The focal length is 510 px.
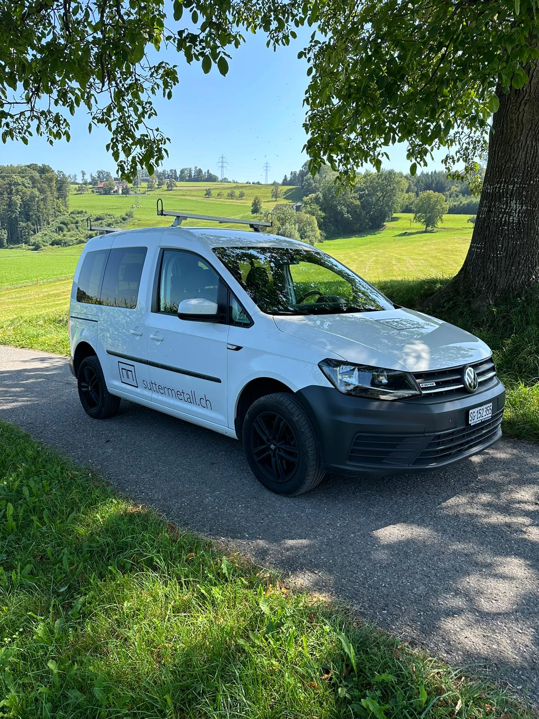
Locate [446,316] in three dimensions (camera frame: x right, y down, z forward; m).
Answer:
(2.63, -0.64, 7.54)

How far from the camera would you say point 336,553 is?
3025mm

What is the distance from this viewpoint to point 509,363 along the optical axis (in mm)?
6277

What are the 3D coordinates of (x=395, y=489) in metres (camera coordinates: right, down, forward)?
(0.97, 0.99, 3.87)

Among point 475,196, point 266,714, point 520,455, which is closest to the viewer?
point 266,714

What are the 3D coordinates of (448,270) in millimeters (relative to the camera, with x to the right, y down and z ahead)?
(8517, -4221, 24109)

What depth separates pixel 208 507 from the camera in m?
3.65

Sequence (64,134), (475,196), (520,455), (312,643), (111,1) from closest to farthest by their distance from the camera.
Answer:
(312,643), (520,455), (111,1), (64,134), (475,196)

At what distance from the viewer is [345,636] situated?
223cm

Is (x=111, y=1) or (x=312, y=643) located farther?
(x=111, y=1)

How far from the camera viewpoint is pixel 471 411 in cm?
355

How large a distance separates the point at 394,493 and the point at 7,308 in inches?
882

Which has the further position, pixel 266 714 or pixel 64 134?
pixel 64 134

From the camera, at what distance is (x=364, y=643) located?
2234 mm

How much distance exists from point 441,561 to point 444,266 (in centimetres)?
2707

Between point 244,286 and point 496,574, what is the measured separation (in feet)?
8.70

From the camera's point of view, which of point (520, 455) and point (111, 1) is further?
point (111, 1)

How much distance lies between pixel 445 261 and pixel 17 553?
31560 mm

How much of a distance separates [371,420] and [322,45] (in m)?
8.10

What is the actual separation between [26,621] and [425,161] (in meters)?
8.39

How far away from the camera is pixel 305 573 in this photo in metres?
2.84

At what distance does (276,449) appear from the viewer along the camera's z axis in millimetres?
3729

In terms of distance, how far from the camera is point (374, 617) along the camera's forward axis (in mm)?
2465
